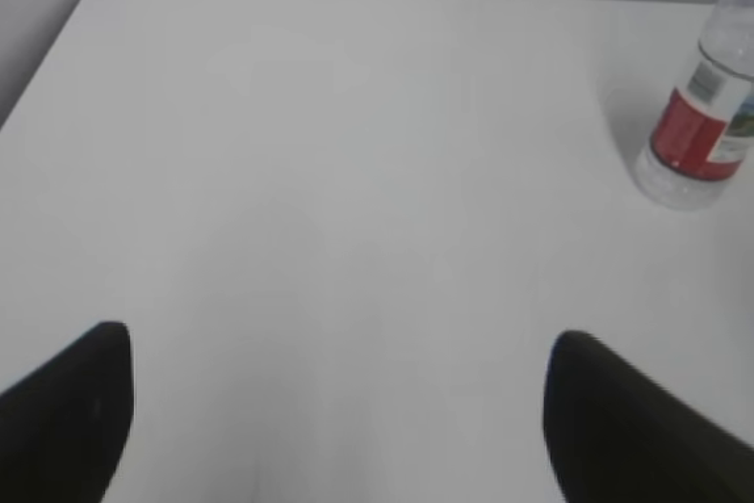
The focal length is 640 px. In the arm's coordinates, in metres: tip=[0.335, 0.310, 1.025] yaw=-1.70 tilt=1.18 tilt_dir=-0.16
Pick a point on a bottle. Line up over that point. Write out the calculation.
Bottle: at (703, 135)
Going straight down, the gripper lands: below the image
Offset right in the image ≈ 0.240 m
Offset up in the image ≈ 0.265 m
Image right, in the arm's axes = (cos(yaw), sin(yaw)) = (cos(-1.70), sin(-1.70)) = (-0.129, -0.992)
Image up, in the arm's axes = (-sin(yaw), cos(yaw)) = (0.992, -0.129)
Move = offset right × image right + offset up × image up = 0.240 × (-0.129, -0.992) + 0.265 × (0.992, -0.129) = (0.232, -0.272) m
Target = tip + move = (0.335, 0.310) + (0.232, -0.272) = (0.567, 0.038) m
Distance to move = √(0.232² + (-0.272)²) = 0.358 m
Lined up already (within 0.02 m)? 0.358 ≥ 0.02, so no
